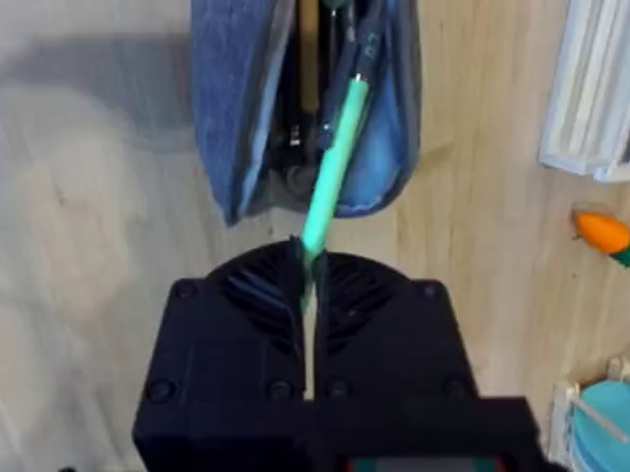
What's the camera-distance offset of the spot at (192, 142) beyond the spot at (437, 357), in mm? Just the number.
159
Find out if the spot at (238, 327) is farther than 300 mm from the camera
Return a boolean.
false
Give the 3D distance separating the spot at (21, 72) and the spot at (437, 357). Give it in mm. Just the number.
246
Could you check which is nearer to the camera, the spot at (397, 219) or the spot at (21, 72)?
spot at (21, 72)
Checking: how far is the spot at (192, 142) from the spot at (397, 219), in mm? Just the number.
156
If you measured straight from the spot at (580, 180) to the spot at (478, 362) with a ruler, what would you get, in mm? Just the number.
181
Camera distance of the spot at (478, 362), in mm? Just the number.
440
